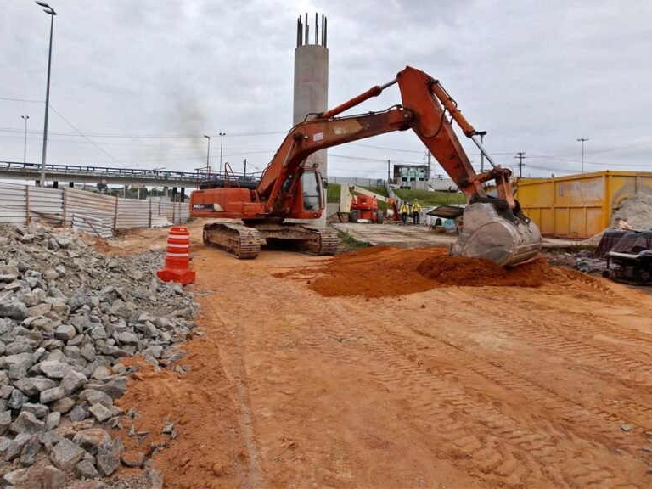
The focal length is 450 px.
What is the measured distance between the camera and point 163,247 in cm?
1565

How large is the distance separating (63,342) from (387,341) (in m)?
3.36

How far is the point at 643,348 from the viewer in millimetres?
4956

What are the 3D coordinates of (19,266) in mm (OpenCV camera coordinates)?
(-3931, 278, 5480)

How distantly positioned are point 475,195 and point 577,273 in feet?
8.31

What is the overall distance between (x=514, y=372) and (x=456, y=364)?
0.51 metres

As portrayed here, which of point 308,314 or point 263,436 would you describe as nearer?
point 263,436

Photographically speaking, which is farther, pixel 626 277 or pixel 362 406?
pixel 626 277

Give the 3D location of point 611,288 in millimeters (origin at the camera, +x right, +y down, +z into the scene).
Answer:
(5222, 804, 8606)

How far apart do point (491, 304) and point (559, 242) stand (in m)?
10.8

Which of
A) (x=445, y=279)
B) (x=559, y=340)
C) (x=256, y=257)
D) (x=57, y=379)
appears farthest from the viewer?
(x=256, y=257)

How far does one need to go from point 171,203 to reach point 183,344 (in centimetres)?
3001

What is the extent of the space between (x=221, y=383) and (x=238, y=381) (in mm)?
160

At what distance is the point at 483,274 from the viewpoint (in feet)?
27.2

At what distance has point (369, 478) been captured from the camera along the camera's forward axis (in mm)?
2675

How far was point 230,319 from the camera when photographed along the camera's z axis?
605 centimetres

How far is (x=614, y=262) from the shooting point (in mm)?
9656

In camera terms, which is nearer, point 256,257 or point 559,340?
point 559,340

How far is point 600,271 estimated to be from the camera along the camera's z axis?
1071 cm

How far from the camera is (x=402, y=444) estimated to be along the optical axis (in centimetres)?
304

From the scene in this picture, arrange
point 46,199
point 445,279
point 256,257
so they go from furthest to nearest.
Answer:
point 46,199
point 256,257
point 445,279

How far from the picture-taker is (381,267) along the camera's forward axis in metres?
9.88

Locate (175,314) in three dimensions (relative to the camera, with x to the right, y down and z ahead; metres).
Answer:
(-2.00, 0.93, 5.79)
